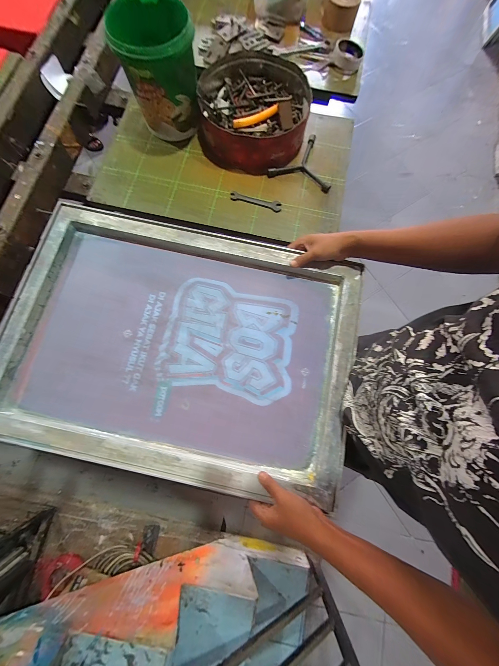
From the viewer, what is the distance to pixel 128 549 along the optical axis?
1.044 metres

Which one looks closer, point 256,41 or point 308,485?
point 308,485

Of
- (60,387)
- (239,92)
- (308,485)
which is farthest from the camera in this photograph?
(239,92)

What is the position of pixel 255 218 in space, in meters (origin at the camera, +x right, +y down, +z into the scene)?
(0.015, -0.273, 0.517)

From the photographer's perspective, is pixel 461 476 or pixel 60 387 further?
pixel 60 387

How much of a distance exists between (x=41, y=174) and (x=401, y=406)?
0.808 meters

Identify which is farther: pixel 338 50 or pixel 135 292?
pixel 338 50

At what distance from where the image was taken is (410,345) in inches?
12.13

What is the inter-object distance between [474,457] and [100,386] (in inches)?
21.11

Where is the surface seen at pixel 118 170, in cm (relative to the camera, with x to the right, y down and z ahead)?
(-31.7, -39.4, 52.7)

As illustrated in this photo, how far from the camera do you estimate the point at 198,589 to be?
84.2 cm

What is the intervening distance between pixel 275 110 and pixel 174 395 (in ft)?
2.309

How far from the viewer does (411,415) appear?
0.266 metres

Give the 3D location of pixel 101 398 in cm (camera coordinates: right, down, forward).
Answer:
(-28.4, 12.5, 41.6)

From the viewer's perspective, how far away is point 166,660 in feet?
2.114

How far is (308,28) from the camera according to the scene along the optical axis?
64.0 centimetres

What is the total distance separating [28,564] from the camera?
98.7 centimetres

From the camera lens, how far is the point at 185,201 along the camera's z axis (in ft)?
1.685

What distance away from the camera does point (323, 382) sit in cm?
43.5

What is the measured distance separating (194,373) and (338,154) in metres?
0.649

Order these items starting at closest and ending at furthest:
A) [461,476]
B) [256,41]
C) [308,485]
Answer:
[461,476] → [308,485] → [256,41]

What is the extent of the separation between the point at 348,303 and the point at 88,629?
118.7 cm

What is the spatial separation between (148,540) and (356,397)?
1.323 metres
